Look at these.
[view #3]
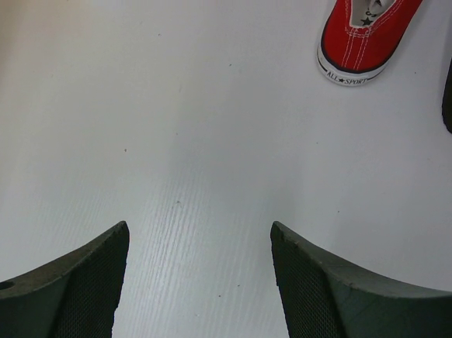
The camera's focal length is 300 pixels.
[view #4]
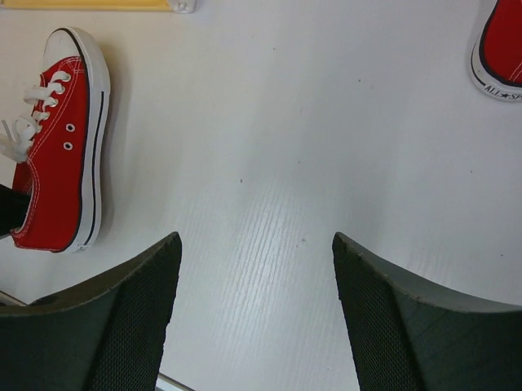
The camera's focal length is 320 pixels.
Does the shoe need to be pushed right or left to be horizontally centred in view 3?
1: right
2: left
2
